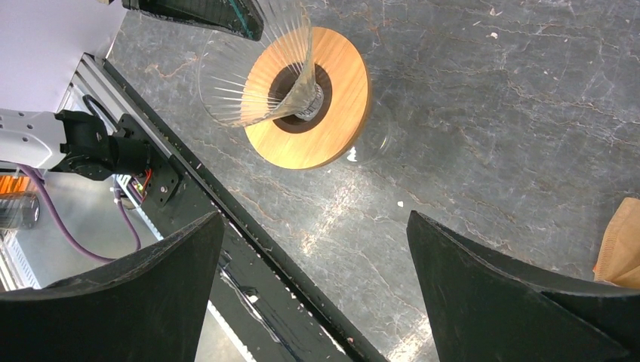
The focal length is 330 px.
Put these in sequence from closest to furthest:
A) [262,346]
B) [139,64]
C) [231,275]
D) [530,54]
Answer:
[530,54]
[262,346]
[231,275]
[139,64]

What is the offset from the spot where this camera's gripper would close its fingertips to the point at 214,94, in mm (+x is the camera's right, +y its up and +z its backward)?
(-86, 92, -126)

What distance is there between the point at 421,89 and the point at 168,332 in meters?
0.351

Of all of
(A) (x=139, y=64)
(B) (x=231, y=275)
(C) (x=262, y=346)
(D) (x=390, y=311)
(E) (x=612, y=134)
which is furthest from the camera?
(A) (x=139, y=64)

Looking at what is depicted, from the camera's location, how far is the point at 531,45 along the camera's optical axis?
1.061ft

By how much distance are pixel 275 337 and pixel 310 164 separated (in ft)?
0.938

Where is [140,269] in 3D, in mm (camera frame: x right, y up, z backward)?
(-47, -23, -85)

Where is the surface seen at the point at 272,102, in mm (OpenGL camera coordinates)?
(-41, 69, -283)

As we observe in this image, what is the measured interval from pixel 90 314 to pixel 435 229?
10.3 cm

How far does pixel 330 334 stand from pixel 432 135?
271 mm

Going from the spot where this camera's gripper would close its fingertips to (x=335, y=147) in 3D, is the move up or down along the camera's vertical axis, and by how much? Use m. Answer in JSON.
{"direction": "up", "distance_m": 0.044}

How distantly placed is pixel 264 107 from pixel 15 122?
32.5 centimetres

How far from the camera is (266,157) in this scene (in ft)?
0.927

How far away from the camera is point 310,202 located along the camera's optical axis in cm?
42.7

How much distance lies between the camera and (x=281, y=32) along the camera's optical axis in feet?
0.915

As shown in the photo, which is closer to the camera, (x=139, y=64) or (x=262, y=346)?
(x=262, y=346)

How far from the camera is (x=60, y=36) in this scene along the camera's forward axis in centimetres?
63.7

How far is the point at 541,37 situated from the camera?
0.320m

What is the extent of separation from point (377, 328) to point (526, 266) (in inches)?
12.98

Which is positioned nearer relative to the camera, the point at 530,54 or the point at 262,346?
the point at 530,54

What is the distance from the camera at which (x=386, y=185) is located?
383mm

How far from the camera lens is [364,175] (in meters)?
0.395

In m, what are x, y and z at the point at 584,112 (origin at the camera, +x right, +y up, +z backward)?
(0.249, 0.065, -0.302)

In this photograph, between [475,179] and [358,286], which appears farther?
[358,286]

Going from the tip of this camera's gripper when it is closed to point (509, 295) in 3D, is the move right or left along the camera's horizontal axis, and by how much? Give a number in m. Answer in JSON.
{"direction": "right", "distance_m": 0.044}

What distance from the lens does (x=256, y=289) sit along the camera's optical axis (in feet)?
1.496

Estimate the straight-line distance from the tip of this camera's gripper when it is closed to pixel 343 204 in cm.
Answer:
25.9
